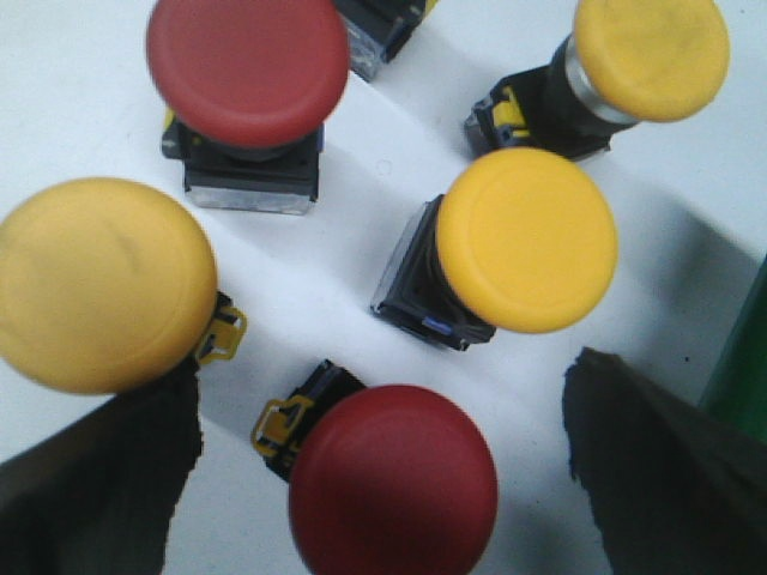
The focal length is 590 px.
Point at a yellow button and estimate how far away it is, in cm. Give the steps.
Position in the image: (108, 266)
Edge pixels: (108, 179), (108, 392)
Apparent size = 392 − 179 = 213 px
Actual size ≈ 3.8 cm
Distance = focal length × actual size ÷ apparent size = 590 × 3.8 ÷ 213 = 10.5 cm
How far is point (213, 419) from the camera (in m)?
0.17
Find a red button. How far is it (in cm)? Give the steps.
Position in the image: (396, 484)
Edge pixels: (290, 480), (495, 480)
Apparent size = 495 − 290 = 205 px
Actual size ≈ 3.7 cm
Distance = focal length × actual size ÷ apparent size = 590 × 3.7 ÷ 205 = 10.6 cm
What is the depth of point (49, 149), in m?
0.17
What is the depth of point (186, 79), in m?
0.11
